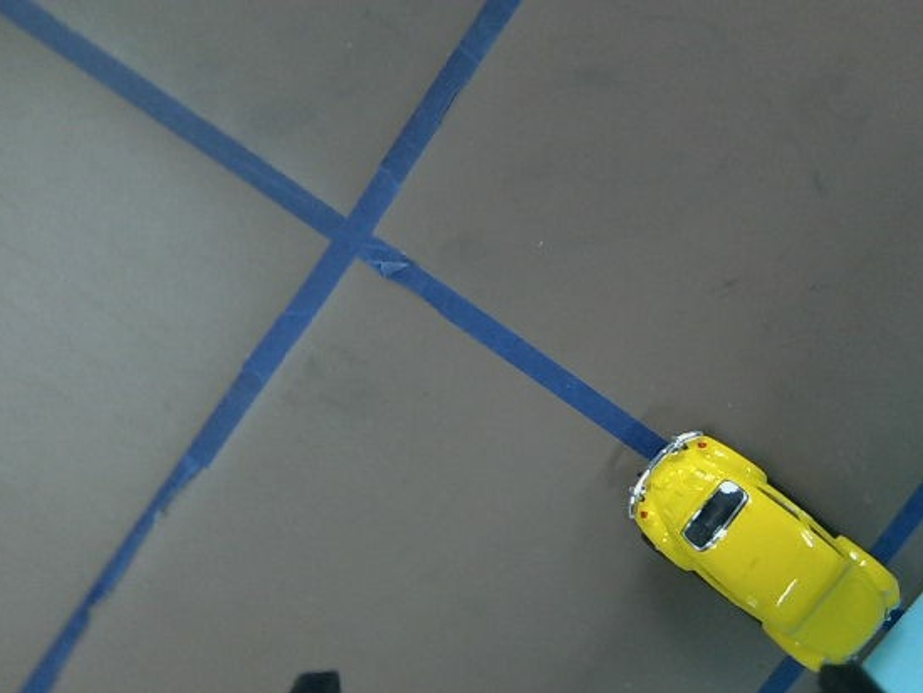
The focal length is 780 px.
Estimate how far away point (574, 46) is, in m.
0.245
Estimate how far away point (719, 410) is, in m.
0.272
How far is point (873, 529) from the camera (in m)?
0.285
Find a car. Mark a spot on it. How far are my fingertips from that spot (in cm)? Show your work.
Where the fingertips would meet: pixel (574, 683), depth ≈ 16.0 cm
Car: pixel (705, 507), depth ≈ 24.4 cm
Ahead = object depth - fingertip depth = 24.4 - 16.0 = 8.4 cm
Right of the fingertips ≈ 4.7 cm
Down from the fingertips ≈ -2.5 cm
Total distance = √(ahead² + right² + down²) = √(8.4² + 4.7² + (-2.5)²) = 9.9 cm
